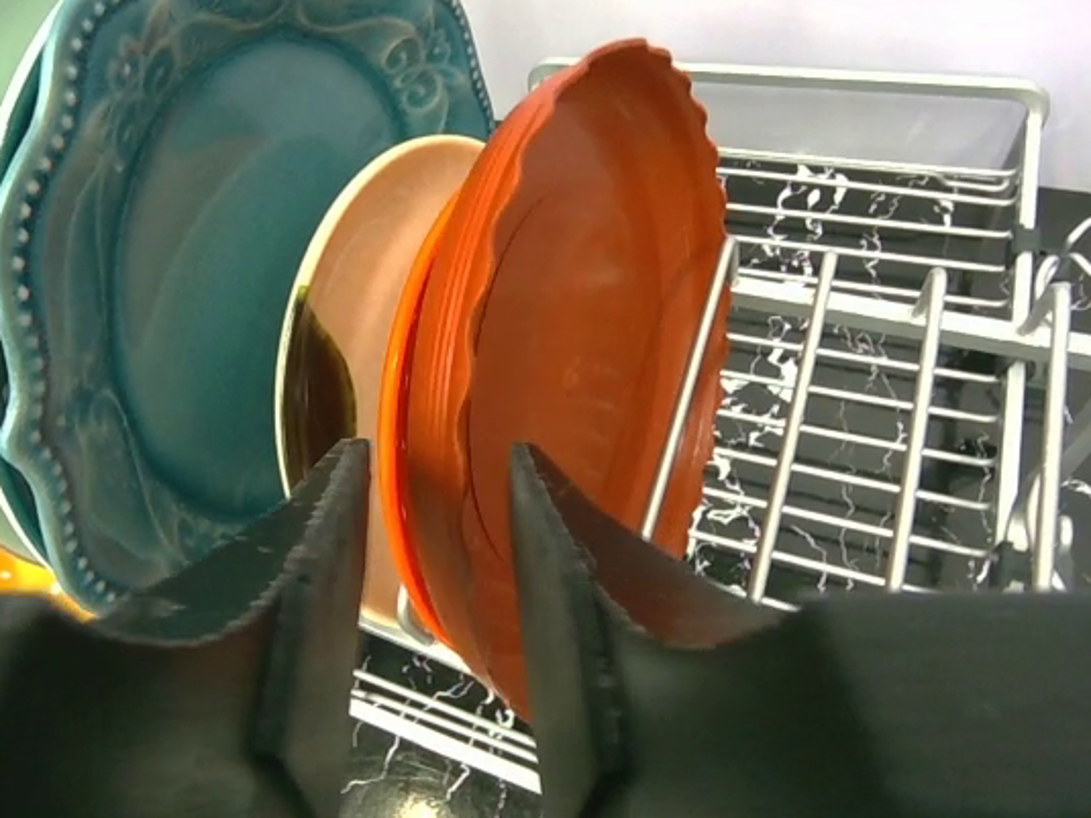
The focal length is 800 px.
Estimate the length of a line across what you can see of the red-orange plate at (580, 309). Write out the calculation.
Actual span ~ 14.3 cm
Edges: (452, 647), (629, 39)
Span in the image = sqrt((629 - 452)**2 + (647 - 39)**2) = 633 px
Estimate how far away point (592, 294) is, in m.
0.230
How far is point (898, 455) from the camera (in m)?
0.431
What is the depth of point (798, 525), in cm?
42.6
